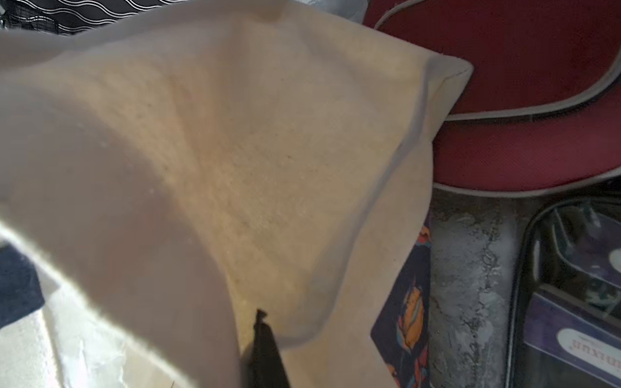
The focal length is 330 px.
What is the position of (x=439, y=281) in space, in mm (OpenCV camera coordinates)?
(94, 60, 282)

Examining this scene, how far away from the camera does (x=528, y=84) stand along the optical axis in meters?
0.198

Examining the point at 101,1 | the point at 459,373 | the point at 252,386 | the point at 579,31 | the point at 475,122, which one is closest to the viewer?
the point at 252,386

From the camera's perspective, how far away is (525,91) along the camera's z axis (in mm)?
199

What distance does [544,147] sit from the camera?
20.2 centimetres

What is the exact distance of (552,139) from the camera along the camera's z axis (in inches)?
7.80

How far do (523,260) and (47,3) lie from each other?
2.483 ft

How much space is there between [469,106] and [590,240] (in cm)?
8.6

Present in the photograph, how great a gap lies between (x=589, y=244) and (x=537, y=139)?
53 mm

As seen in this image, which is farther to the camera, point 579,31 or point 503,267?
point 503,267

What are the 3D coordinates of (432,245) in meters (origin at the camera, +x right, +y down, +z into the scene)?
(0.091, 0.035, 0.285)

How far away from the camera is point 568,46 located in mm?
184

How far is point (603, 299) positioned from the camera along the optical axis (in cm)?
19.0

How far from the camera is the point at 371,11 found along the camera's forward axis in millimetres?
280

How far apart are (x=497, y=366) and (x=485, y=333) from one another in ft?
0.060

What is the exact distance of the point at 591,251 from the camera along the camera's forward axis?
0.193 metres

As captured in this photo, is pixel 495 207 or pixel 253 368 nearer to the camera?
pixel 253 368

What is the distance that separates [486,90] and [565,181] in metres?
0.060

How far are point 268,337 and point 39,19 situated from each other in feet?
2.412

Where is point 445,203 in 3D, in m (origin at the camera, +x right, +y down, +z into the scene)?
(0.099, 0.005, 0.277)

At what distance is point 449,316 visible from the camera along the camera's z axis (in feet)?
0.909

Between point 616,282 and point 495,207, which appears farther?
point 495,207

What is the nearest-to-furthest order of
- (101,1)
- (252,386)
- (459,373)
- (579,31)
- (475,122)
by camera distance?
(252,386) → (579,31) → (475,122) → (459,373) → (101,1)
